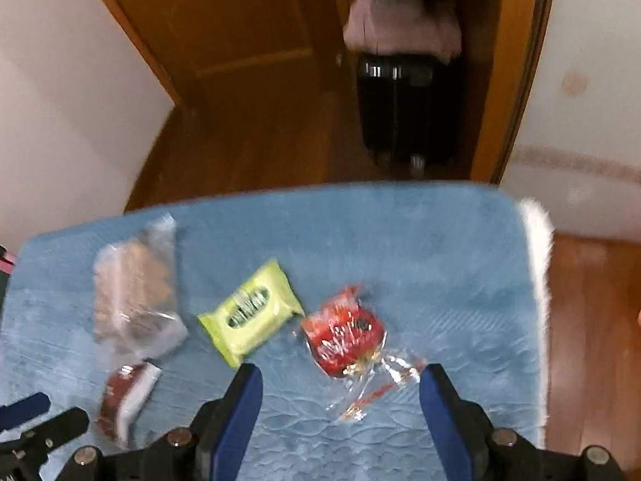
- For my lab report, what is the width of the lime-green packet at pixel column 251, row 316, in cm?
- It's about 4.2 centimeters across.
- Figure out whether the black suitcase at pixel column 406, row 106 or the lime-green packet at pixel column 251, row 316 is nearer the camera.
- I'd say the lime-green packet.
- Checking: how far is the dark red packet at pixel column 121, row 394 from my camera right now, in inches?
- Close to 9.1 inches.
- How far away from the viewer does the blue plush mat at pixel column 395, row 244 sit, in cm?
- Depth: 24.0 centimeters.
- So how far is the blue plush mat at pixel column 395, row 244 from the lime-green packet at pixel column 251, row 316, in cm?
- Somewhere around 11.3 centimeters.
